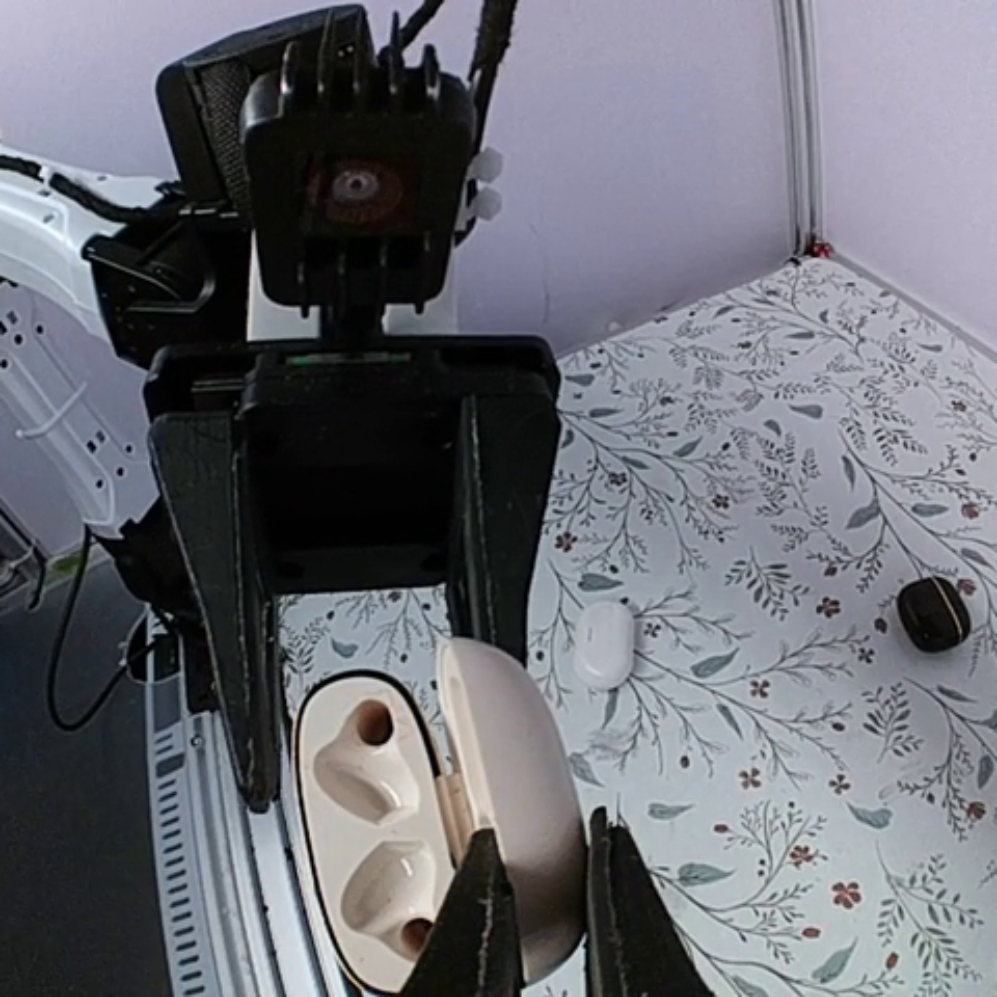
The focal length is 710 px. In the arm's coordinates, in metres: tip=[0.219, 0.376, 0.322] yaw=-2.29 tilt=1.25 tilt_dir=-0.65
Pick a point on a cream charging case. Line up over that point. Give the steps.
Cream charging case: pixel (389, 819)
Spot straight below the gripper: (552, 856)
Error right in the image ~ -0.024 m
Error up in the image ~ 0.006 m
Image right, in the arm's axes = (cos(yaw), sin(yaw)) = (cos(-2.29), sin(-2.29)) = (-0.659, -0.752)
Image up, in the arm's axes = (-sin(yaw), cos(yaw)) = (0.752, -0.659)
Move = error right * image right + error up * image up = -0.024 * (-0.659, -0.752) + 0.006 * (0.752, -0.659) = (0.020, 0.014) m
New position = tip + move = (0.219, 0.376) + (0.020, 0.014) = (0.239, 0.390) m
Length of the move = sqrt(0.020**2 + 0.014**2) = 0.024 m
Lined up already (within 0.02 m)? 0.024 >= 0.02, so no
